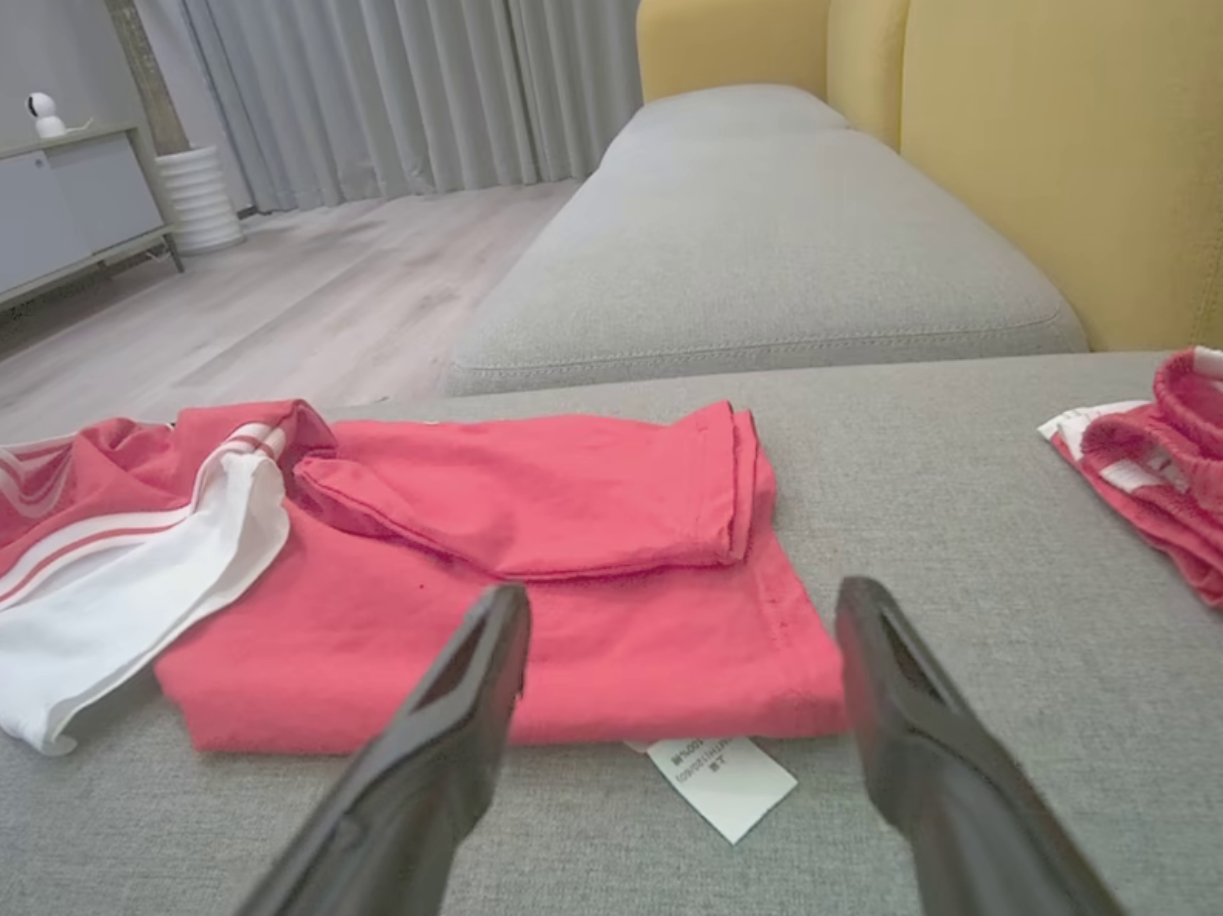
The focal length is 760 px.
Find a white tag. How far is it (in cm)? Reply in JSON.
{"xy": [722, 773], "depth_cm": 20.5}
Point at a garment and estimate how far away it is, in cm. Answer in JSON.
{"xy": [249, 546], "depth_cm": 26.8}
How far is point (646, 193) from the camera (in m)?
0.956
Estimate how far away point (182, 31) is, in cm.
319.9
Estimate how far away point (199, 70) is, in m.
3.307
